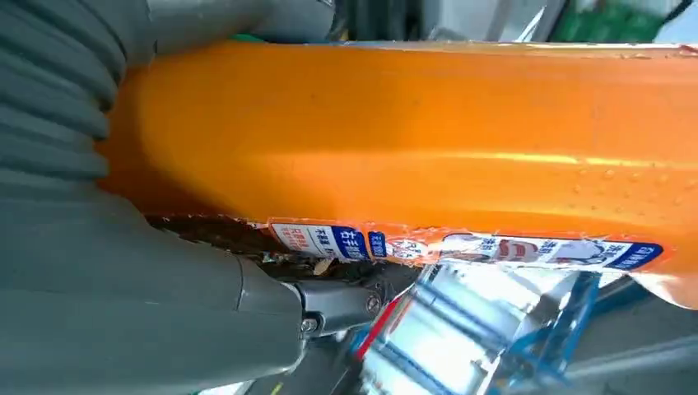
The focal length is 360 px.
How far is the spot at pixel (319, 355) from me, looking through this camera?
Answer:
around 96.2 centimetres
